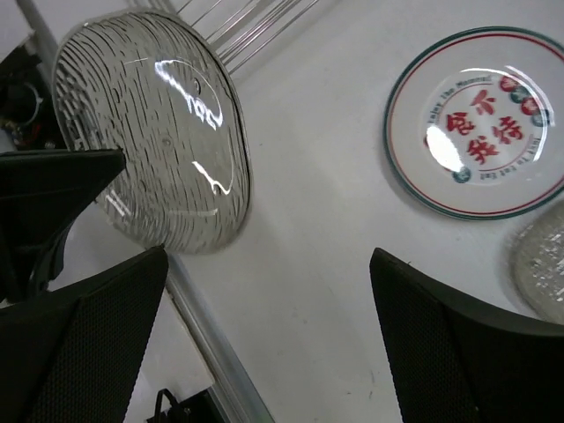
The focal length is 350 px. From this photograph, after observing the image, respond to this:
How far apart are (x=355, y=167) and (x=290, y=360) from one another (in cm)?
25.7

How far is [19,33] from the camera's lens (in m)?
0.557

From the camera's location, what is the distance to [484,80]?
0.369 meters

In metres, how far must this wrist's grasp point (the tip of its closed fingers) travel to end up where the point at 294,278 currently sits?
0.298

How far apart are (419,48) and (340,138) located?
0.138 meters

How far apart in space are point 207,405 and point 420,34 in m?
0.546

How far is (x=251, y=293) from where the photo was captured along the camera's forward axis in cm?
45.5

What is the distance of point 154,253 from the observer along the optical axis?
134 millimetres

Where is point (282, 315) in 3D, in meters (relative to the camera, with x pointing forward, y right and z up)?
(0.444, 0.000, -0.126)

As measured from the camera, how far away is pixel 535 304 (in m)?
0.367

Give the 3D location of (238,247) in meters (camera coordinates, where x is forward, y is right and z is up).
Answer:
(0.460, -0.058, -0.040)

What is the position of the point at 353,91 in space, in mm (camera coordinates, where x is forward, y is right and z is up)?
(422, 88, 154)

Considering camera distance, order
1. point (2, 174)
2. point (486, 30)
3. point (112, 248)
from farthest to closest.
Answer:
point (112, 248)
point (486, 30)
point (2, 174)

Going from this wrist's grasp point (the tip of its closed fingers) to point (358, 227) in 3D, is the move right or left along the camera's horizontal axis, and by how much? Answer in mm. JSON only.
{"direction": "right", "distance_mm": 99}

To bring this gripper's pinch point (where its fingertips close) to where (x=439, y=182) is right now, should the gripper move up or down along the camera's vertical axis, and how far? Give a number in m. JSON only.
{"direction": "up", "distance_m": 0.054}

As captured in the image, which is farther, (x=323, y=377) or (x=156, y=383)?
(x=156, y=383)

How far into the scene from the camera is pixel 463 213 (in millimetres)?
359

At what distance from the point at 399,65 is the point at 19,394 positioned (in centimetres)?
44.6

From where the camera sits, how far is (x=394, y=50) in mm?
410

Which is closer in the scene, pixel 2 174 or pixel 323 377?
pixel 2 174

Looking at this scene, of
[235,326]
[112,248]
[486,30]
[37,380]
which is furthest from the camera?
[112,248]

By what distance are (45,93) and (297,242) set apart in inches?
18.02

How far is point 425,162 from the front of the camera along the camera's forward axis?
0.382 metres

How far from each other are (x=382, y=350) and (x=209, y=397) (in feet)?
0.797

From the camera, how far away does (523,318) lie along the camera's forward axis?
0.078 m

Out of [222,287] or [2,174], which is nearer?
[2,174]

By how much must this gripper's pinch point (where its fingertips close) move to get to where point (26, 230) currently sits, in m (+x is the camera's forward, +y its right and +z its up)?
(0.078, -0.164, 0.007)
